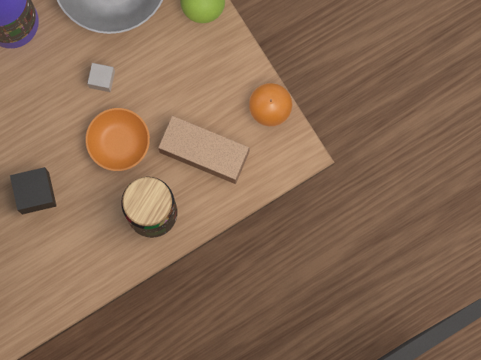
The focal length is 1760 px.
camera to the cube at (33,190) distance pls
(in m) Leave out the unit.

2.72

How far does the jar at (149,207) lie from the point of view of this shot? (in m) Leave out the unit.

2.62

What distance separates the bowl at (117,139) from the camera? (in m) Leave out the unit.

2.78

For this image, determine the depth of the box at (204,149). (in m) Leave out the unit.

2.73

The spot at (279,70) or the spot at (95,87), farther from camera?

spot at (279,70)

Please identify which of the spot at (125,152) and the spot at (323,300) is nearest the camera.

spot at (125,152)

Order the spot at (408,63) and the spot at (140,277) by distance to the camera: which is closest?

spot at (140,277)

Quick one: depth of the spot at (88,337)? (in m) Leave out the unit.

3.35

